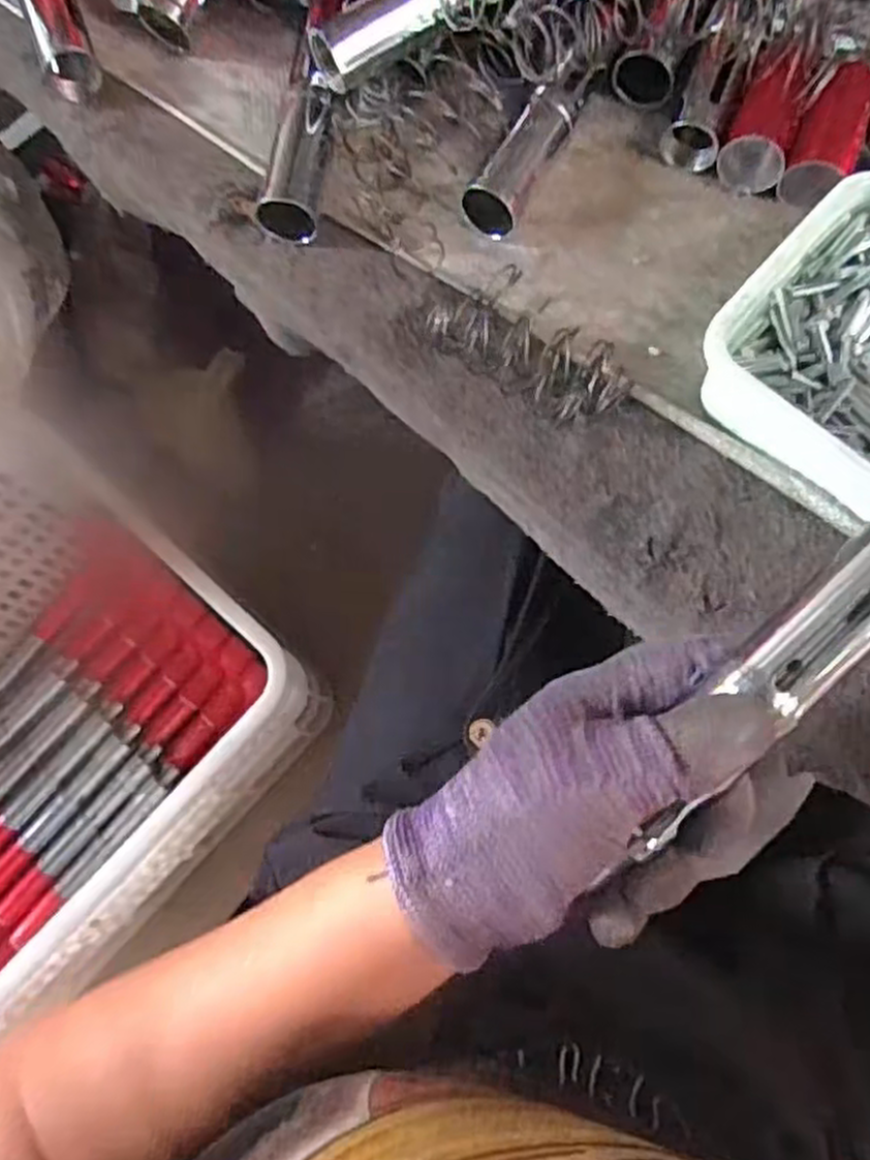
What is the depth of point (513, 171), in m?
0.353
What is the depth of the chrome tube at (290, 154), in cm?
36.5
